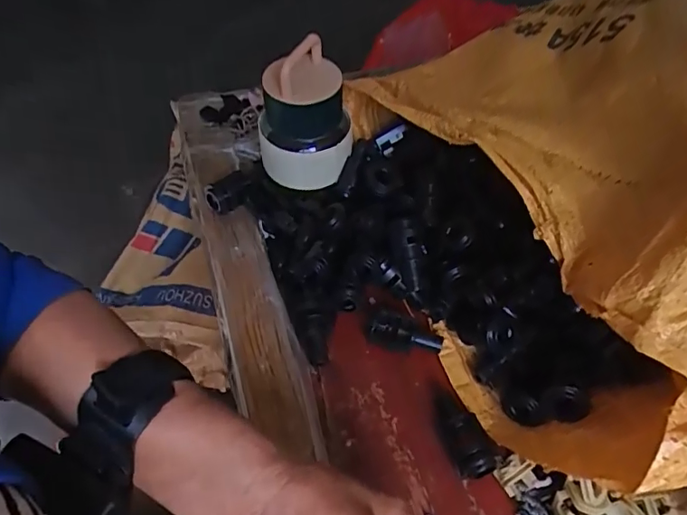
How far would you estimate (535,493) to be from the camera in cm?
31.7

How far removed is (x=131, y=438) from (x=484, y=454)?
19.9cm

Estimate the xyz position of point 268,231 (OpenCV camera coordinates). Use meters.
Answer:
(-0.063, -0.022, 0.431)

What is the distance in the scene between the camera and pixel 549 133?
0.360 m

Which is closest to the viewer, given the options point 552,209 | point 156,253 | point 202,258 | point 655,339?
point 655,339

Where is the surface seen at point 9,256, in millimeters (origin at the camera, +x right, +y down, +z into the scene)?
(-184, -1, 283)

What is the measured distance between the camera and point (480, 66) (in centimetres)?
47.7

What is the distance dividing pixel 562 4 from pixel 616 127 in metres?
0.231

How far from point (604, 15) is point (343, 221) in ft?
0.943

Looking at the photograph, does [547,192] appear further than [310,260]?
No

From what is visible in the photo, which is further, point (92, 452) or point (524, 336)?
point (524, 336)

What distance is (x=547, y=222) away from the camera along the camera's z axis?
0.291m

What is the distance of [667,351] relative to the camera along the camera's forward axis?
0.217 metres

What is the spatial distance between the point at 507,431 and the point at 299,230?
211 millimetres

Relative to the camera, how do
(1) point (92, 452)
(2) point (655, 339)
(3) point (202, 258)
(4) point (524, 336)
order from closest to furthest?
(2) point (655, 339), (1) point (92, 452), (4) point (524, 336), (3) point (202, 258)

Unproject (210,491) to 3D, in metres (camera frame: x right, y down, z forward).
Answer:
(-0.061, 0.107, 0.235)

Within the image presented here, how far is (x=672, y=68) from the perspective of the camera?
0.321 meters

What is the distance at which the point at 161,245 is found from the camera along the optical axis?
1086 mm

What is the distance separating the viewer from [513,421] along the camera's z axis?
1.102 feet

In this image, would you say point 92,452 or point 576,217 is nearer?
point 92,452

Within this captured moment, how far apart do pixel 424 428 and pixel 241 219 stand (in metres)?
0.223

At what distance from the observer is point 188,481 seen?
23.9 centimetres

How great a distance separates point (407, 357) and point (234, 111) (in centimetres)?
31.3
